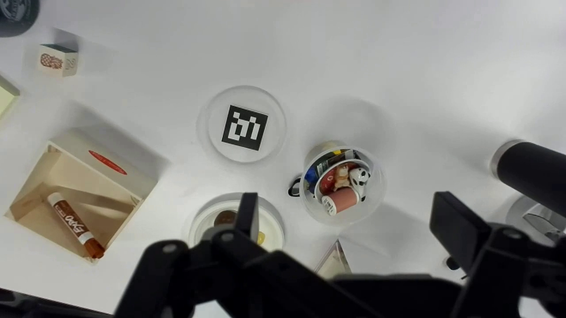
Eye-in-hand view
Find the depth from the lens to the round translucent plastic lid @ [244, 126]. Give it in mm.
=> 468 millimetres
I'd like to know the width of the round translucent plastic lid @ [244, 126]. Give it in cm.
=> 12.5 centimetres
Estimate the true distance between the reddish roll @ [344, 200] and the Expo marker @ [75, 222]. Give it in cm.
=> 37.1 centimetres
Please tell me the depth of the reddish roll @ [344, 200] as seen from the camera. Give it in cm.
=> 43.3 centimetres
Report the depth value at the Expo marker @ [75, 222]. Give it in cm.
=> 45.0 centimetres
